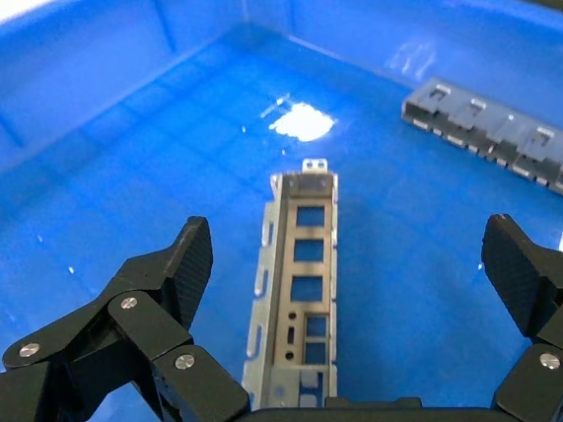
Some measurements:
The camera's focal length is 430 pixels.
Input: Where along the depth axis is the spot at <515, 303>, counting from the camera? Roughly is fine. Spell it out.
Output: thirteen centimetres
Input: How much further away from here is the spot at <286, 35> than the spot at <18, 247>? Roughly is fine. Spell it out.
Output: ten centimetres
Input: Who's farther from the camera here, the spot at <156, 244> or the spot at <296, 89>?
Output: the spot at <296, 89>
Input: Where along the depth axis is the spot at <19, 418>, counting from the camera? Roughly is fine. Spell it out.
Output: eight centimetres
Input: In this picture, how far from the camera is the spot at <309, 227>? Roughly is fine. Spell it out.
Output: twenty-two centimetres
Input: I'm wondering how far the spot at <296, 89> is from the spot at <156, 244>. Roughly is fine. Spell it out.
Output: fifteen centimetres
